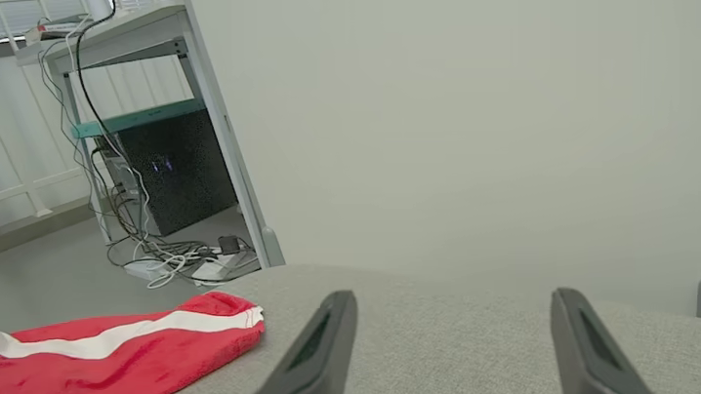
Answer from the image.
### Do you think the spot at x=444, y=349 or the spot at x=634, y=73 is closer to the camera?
the spot at x=444, y=349

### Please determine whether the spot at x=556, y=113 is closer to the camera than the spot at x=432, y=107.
yes

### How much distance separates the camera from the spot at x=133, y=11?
1.295 m

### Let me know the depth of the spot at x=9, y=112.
2.310 m

